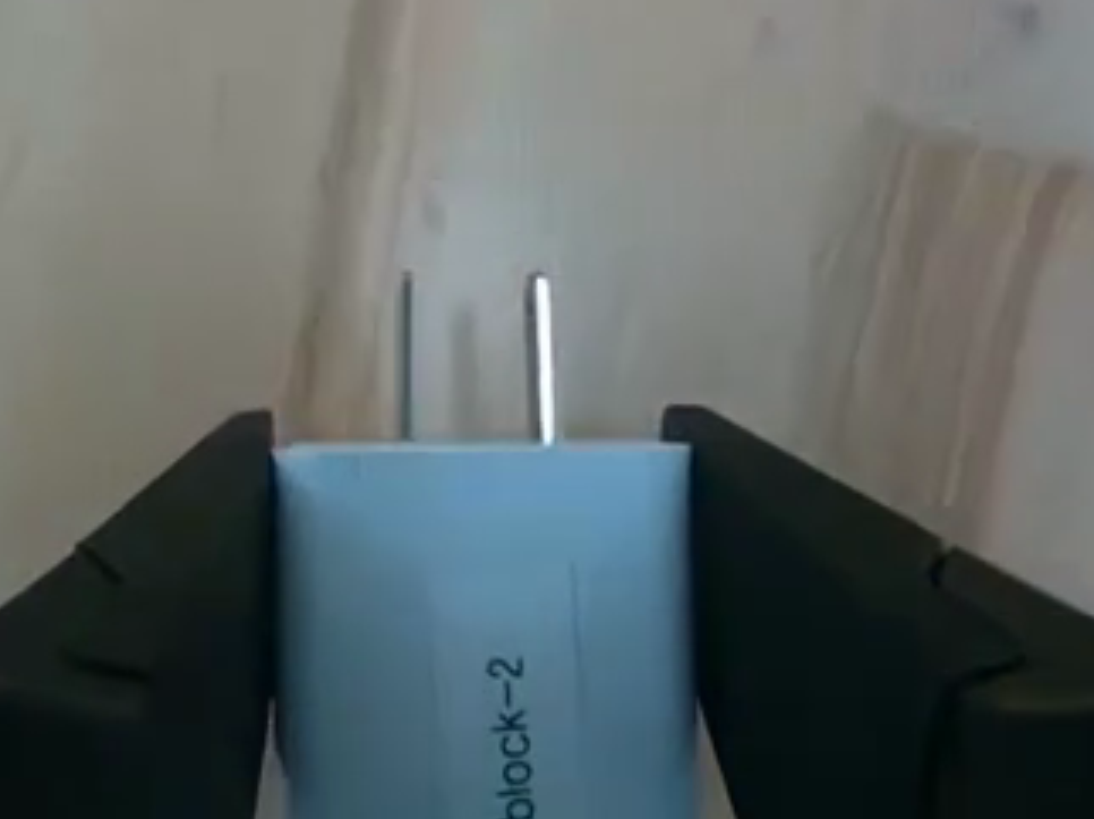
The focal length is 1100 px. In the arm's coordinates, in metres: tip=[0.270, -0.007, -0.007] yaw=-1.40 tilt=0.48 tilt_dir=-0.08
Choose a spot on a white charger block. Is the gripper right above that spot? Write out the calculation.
White charger block: pixel (473, 623)
Going straight down, the gripper lands at: (485, 450)
Gap right in the picture ≈ -0.005 m
Gap up in the picture ≈ -0.013 m
Picture right, in the arm's axes = (cos(yaw), sin(yaw)) = (cos(-1.40), sin(-1.40)) = (0.170, -0.985)
Picture up, in the arm's axes = (-sin(yaw), cos(yaw)) = (0.985, 0.170)
Move = gap right * picture right + gap up * picture up = -0.005 * (0.170, -0.985) + (-0.013) * (0.985, 0.170) = (-0.014, 0.003) m
New position = tip + move = (0.270, -0.007) + (-0.014, 0.003) = (0.256, -0.004) m
Length of the move = sqrt((-0.014)^2 + 0.003^2) = 0.014 m
Lined up (within 0.02 m)? 0.014 < 0.02, so yes
